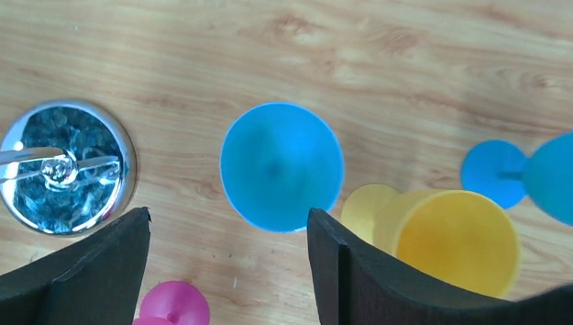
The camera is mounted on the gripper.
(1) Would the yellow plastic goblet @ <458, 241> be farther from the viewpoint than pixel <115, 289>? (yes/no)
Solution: Yes
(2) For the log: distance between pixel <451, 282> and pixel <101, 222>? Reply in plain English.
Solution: Measured point to point, pixel <451, 282> and pixel <101, 222> are 12.8 inches apart.
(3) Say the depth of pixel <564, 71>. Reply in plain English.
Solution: Pixel <564, 71> appears at a camera distance of 17.9 inches.
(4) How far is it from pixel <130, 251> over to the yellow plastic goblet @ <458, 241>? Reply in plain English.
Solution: Pixel <130, 251> and the yellow plastic goblet @ <458, 241> sit about 9.6 inches from each other.
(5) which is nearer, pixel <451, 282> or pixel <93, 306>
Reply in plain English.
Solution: Of pixel <451, 282> and pixel <93, 306>, nearest the camera position is pixel <93, 306>.
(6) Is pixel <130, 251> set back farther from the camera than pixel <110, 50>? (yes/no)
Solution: No
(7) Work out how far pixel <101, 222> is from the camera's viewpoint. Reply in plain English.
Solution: The distance between the lens and pixel <101, 222> is 15.4 inches.
